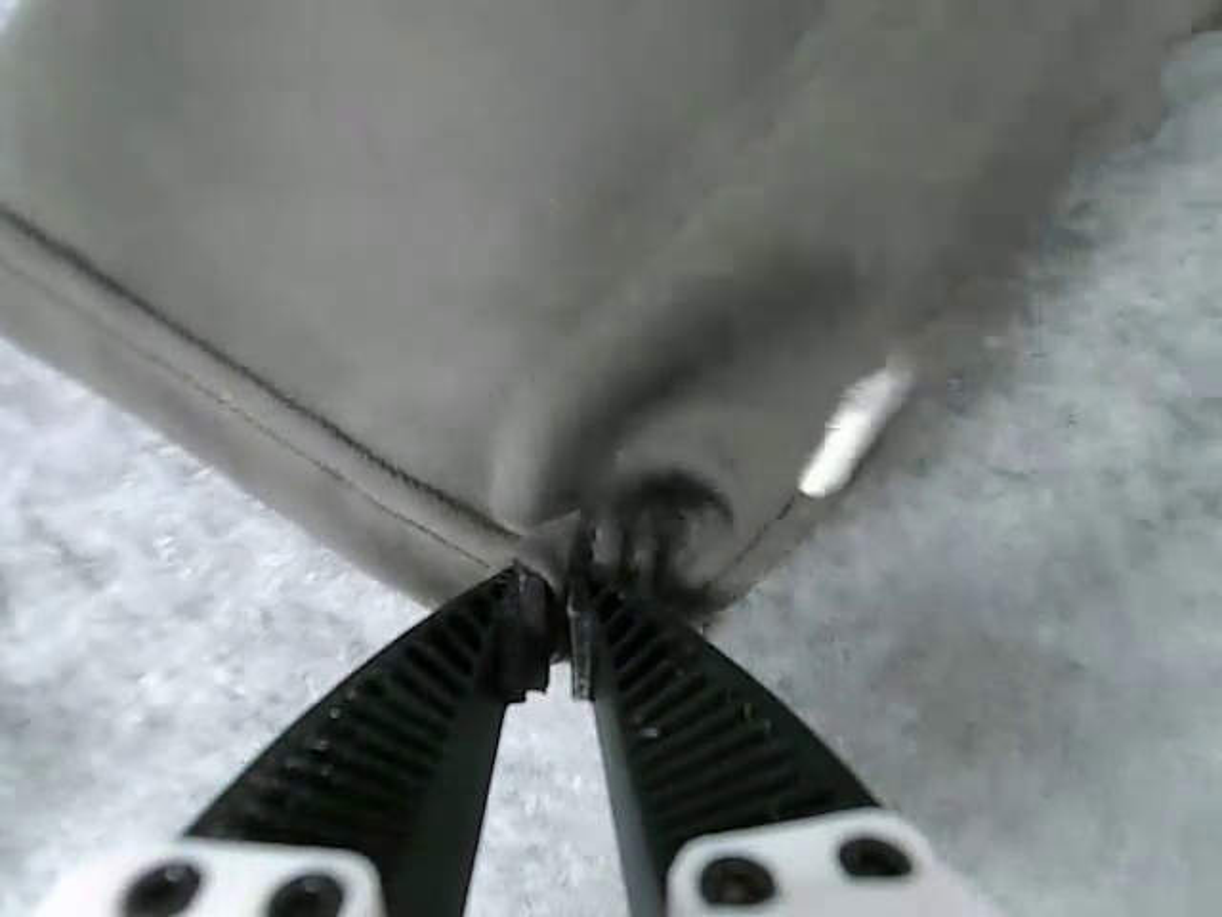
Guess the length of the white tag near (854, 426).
About 2.9 centimetres.

